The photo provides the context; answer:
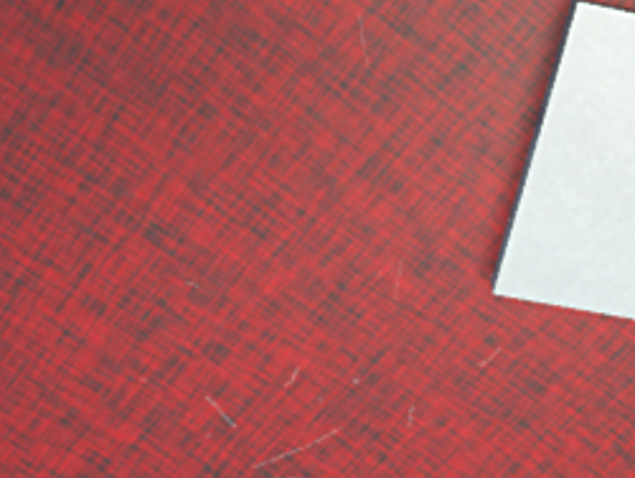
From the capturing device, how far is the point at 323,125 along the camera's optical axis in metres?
0.255

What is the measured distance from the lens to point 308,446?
0.300m

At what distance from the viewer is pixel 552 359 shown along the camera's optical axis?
0.284m

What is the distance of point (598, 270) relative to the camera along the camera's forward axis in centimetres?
26.2

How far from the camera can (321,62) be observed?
9.73 inches

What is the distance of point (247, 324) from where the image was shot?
28.2cm

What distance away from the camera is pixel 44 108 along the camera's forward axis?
0.840ft

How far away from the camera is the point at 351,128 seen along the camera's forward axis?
255 mm

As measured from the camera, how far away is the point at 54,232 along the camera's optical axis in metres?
0.272

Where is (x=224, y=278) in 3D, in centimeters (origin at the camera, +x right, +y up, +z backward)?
(-2.7, -1.1, -27.6)
